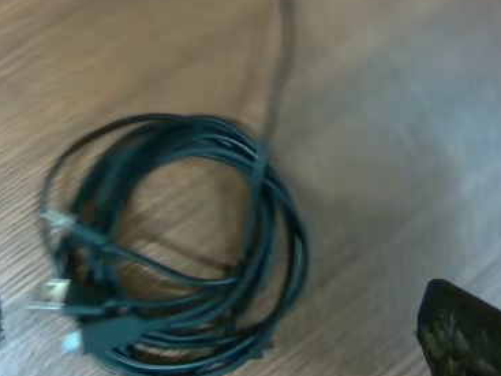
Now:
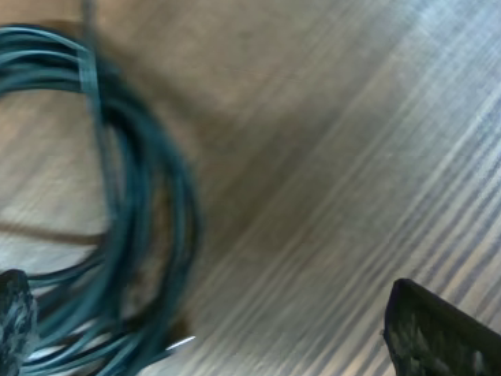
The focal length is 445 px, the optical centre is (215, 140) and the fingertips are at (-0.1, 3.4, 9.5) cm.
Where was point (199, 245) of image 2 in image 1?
[300, 291]
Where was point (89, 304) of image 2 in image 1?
[220, 308]
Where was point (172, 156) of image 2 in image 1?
[293, 226]
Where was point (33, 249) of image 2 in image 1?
[180, 261]
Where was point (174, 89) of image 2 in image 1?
[300, 183]
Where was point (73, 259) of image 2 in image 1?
[208, 275]
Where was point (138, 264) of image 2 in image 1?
[257, 292]
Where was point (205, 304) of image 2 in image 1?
[284, 332]
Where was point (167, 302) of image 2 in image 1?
[274, 320]
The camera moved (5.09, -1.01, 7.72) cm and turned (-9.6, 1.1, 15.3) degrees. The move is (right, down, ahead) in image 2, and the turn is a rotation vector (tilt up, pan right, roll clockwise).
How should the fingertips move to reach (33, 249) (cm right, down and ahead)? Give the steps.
In image 1: (180, 261)
Lens distortion: small
Corrected for the turn = (180, 261) rotated by (9.6, -1.1, -15.3) degrees = (195, 190)
Disparity in x = 195 − 33 = 162 px
Pixels from centre = 195 − 215 = -20 px
Depth = (focal length × move right − pixels from centre × move ahead) / disparity = (445 × 5.09 − (-20) × 7.72) / 162 = (2265.05 − (-154.4)) / 162 = 2419.45 / 162 = 14.9 cm
Right of the camera = (x − centre x) × depth / focal length = (33 − 215) × 14.9 / 445 = -6.1 cm
Down from the camera = (y − centre y) × depth / focal length = (249 − 140) × 14.9 / 445 = 3.6 cm
Offset = (right, down, depth) − fingertips = (-6.1, 3.6, 14.9) − (-0.1, 3.4, 9.5) = (-6.0, 0.2, 5.4) cm
Between the fingers? no
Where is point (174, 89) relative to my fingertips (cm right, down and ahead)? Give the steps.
In image 1: (300, 183)
Lens distortion: small
Corrected for the turn = (300, 183) rotated by (9.6, -1.1, -15.3) degrees = (290, 86)
Disparity in x = 290 − 174 = 116 px
Pixels from centre = 290 − 215 = 75 px
Depth = (focal length × move right − pixels from centre × move ahead) / disparity = (445 × 5.09 − 75 × 7.72) / 116 = (2265.05 − 579) / 116 = 1686.05 / 116 = 14.5 cm
Right of the camera = (x − centre x) × depth / focal length = (174 − 215) × 14.5 / 445 = -1.3 cm
Down from the camera = (y − centre y) × depth / focal length = (89 − 140) × 14.5 / 445 = -1.7 cm
Offset = (right, down, depth) − fingertips = (-1.3, -1.7, 14.5) − (-0.1, 3.4, 9.5) = (-1.2, -5.1, 5.0) cm
Between the fingers? no
